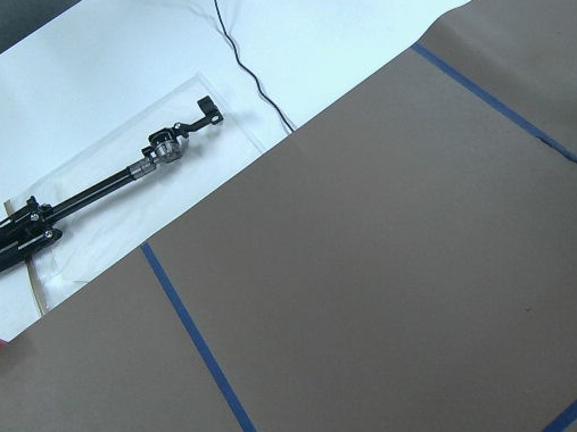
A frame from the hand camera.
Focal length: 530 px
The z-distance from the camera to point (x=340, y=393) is 0.476 metres.
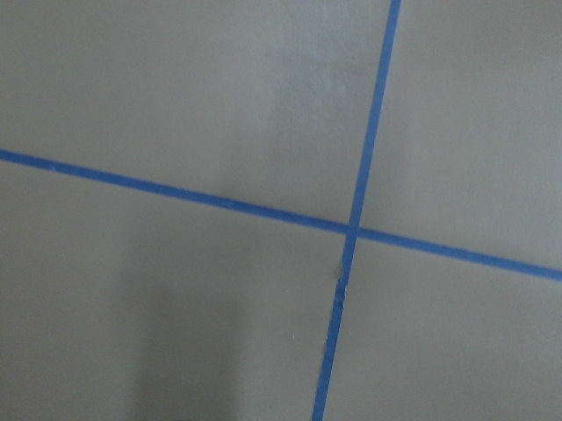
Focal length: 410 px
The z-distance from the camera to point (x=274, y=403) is 0.361 metres.
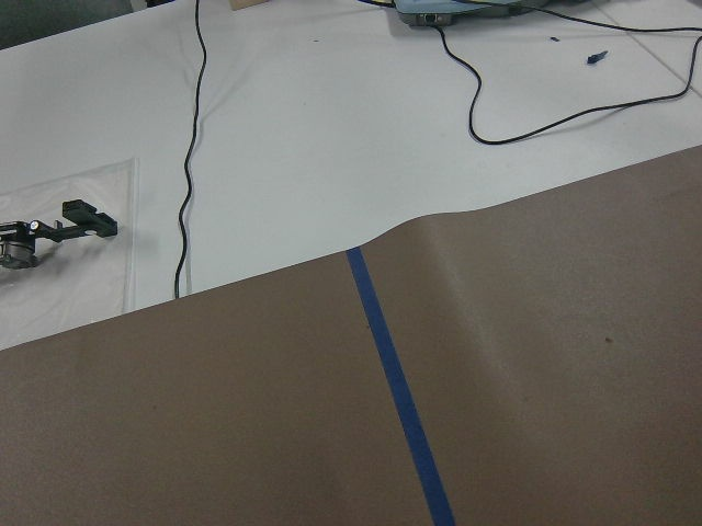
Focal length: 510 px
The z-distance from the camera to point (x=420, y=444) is 0.271 metres.
